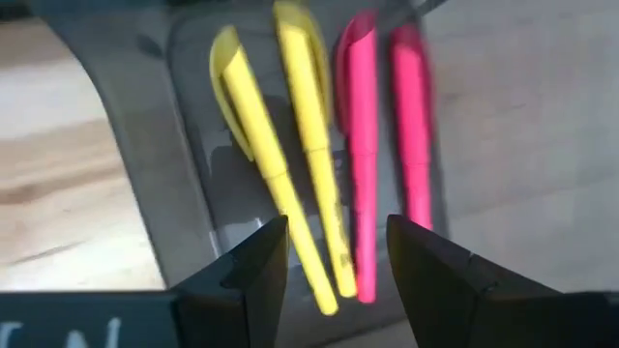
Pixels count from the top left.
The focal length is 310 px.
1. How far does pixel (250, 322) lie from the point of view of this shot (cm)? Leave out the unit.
6.2
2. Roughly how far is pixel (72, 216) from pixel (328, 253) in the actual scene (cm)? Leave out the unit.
11.4
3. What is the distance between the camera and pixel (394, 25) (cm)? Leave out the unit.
14.2
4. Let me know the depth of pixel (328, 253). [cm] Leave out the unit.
14.8
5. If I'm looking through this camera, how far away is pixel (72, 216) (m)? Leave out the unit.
0.135
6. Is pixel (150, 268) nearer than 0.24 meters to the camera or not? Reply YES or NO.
YES.
